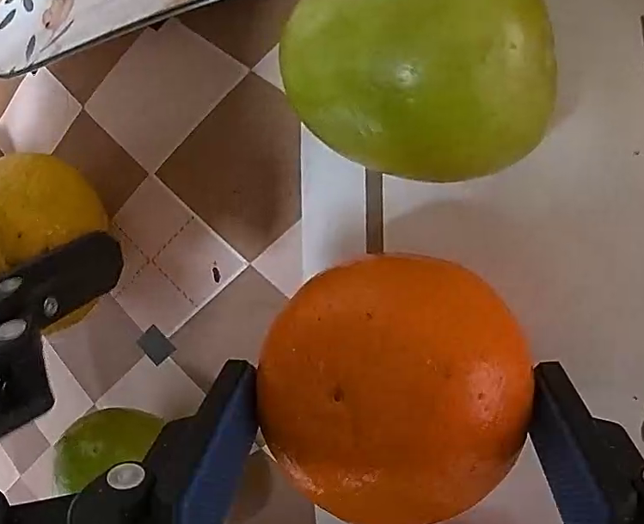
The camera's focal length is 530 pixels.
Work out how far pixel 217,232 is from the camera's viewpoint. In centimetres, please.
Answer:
about 16.6 cm
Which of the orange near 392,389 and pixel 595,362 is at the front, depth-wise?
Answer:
the orange near 392,389
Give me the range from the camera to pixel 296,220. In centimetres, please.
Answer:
about 15.4 cm
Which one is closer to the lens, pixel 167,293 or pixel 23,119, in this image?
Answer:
pixel 167,293
